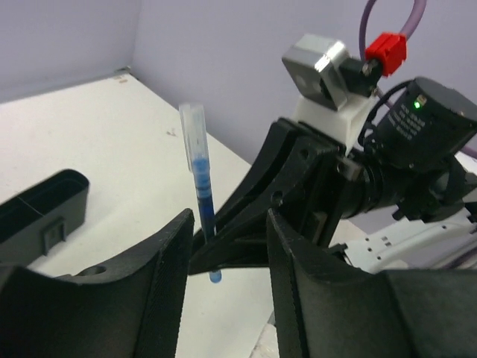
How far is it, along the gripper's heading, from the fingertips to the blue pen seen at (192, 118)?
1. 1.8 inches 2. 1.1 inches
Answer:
1.
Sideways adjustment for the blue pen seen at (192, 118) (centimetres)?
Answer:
1.8 centimetres to the left.
